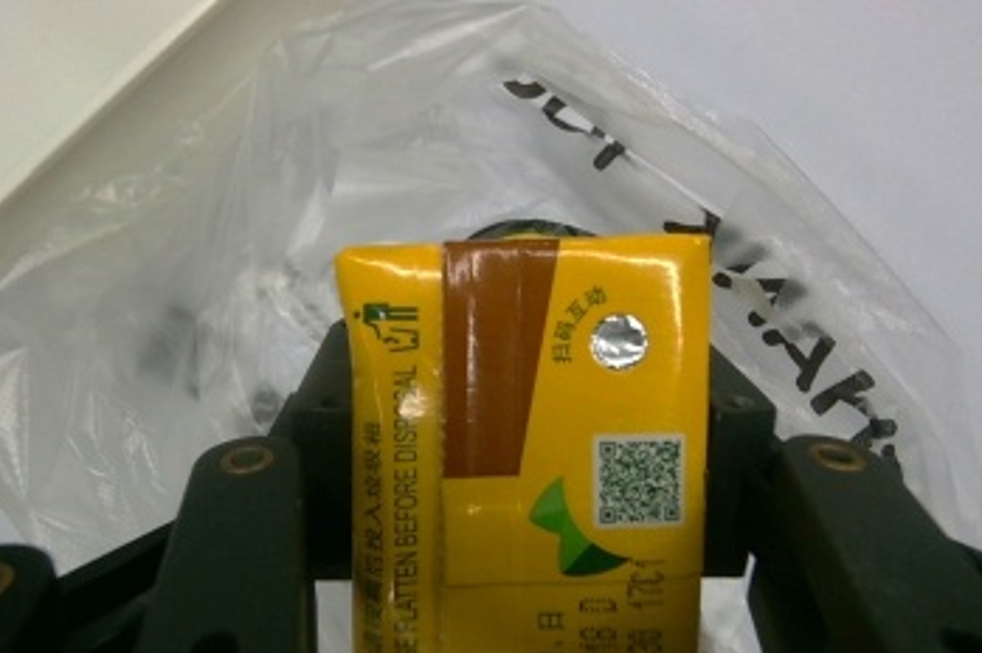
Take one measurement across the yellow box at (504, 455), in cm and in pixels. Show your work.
True size: about 4.3 cm
Opposite edges: (355, 455), (704, 455)
Size in pixels = 704 - 355 = 349 px
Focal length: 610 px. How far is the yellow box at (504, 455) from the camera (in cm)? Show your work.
Distance = focal length * true size / size in pixels = 610 * 4.3 / 349 = 7.5 cm
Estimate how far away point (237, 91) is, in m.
0.206
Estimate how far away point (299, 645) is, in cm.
4.8
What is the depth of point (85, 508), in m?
0.188
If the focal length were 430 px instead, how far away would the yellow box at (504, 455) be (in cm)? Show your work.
Distance = focal length * true size / size in pixels = 430 * 4.3 / 349 = 5.3 cm
